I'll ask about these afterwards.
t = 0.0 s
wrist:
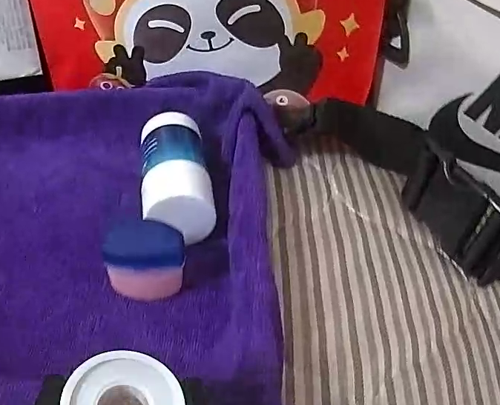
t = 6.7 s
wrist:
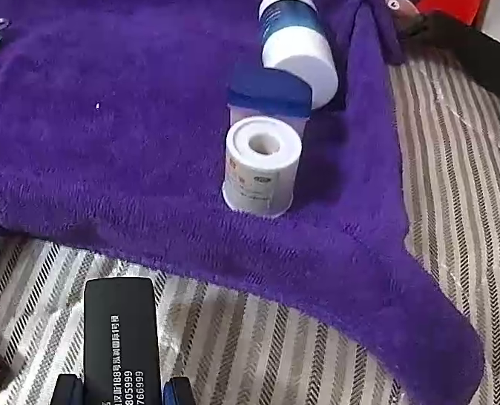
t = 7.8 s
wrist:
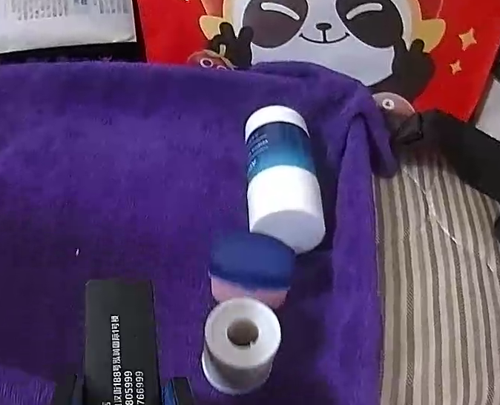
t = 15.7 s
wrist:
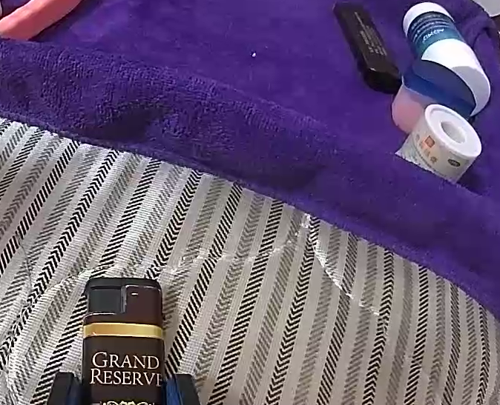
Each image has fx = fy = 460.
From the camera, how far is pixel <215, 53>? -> 21.6 centimetres
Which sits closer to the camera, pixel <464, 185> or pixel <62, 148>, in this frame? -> Pixel <62, 148>
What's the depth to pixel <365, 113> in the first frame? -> 30.0 centimetres
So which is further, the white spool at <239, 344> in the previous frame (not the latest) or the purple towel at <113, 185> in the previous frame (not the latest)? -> The purple towel
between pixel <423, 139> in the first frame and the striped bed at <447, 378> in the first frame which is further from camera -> Pixel <423, 139> in the first frame
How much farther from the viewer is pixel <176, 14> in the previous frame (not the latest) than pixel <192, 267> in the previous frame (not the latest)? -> 5.0 centimetres
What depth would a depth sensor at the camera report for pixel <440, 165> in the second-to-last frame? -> 29.0 centimetres
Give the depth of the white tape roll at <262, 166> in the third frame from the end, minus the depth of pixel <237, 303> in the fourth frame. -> 2.3 centimetres
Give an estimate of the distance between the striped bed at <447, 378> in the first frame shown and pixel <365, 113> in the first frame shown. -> 17.5 centimetres
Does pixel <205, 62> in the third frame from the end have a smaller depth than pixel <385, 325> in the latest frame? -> Nope
